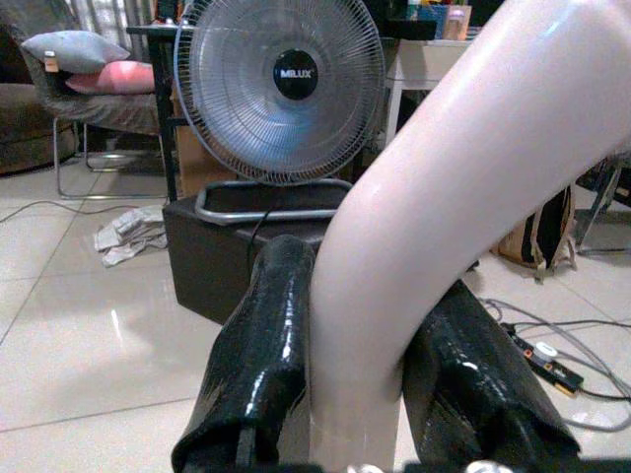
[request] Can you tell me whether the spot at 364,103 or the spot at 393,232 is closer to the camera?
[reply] Pretty sure it's the spot at 393,232.
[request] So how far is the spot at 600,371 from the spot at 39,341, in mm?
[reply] approx 1336 mm
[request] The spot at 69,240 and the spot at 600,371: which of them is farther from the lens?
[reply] That would be the spot at 69,240.
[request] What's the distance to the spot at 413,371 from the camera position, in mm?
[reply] Around 68 mm.
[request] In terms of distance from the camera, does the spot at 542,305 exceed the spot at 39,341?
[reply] Yes.
